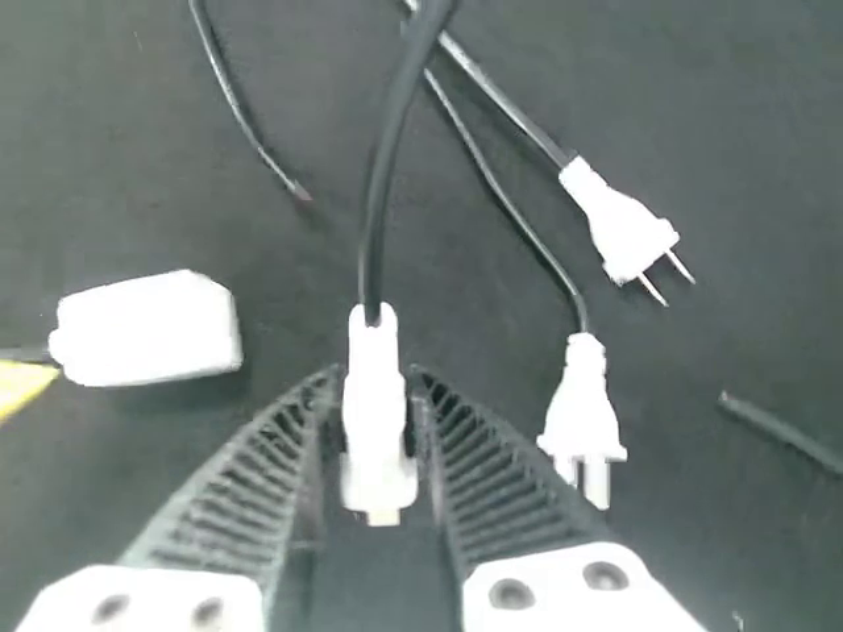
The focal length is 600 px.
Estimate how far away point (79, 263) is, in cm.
21.4
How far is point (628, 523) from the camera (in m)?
0.193
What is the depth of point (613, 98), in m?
0.219
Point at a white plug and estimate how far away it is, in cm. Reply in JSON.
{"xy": [581, 424], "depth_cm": 18.7}
